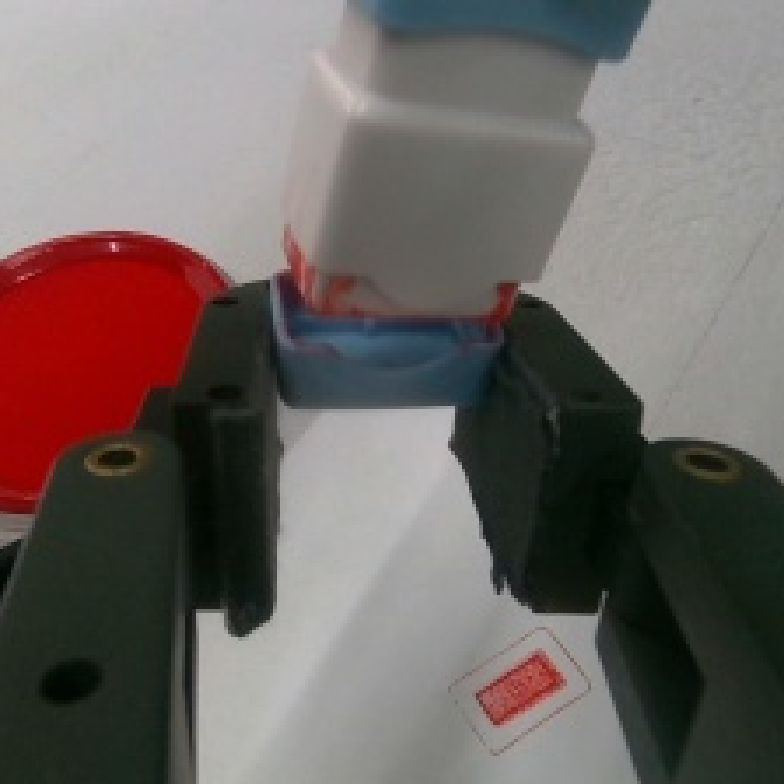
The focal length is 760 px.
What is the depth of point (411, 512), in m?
0.154
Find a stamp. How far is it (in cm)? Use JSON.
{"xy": [526, 684], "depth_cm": 13.3}
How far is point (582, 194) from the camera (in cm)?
20.2
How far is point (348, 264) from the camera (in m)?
0.084
